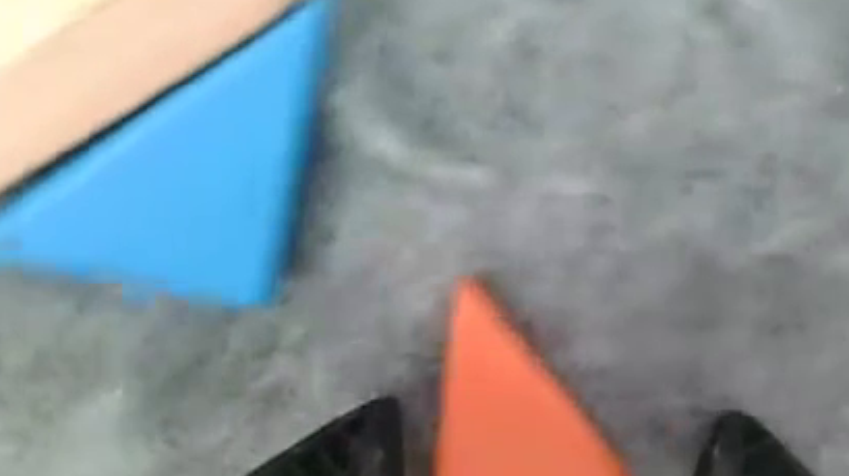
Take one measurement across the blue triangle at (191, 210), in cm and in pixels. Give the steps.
Actual size ~ 2.4 cm
Edge pixels: (129, 116), (252, 303)
Size in pixels = sqrt((252 - 129)**2 + (303 - 116)**2) = 224 px
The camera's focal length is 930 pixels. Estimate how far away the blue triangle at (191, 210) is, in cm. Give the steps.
Depth = focal length * actual size / size in pixels = 930 * 2.4 / 224 = 10.0 cm
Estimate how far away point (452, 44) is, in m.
0.104
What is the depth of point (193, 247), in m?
0.103
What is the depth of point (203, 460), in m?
0.121
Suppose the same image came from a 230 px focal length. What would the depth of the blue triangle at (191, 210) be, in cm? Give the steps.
Depth = focal length * actual size / size in pixels = 230 * 2.4 / 224 = 2.5 cm
